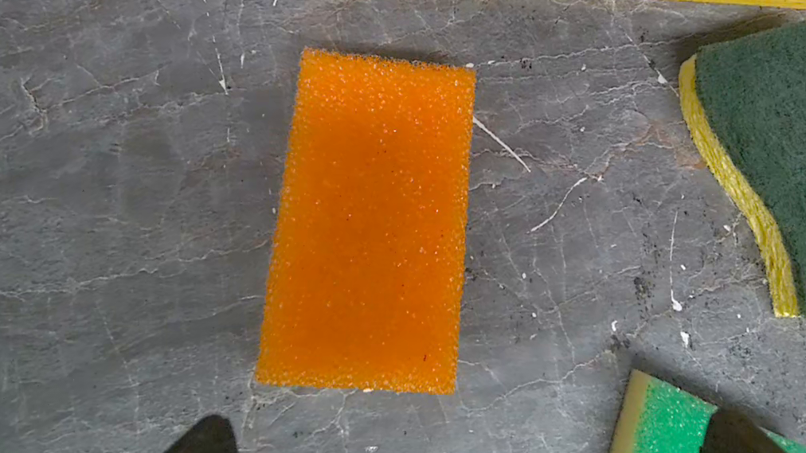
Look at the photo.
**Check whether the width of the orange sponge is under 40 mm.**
nope

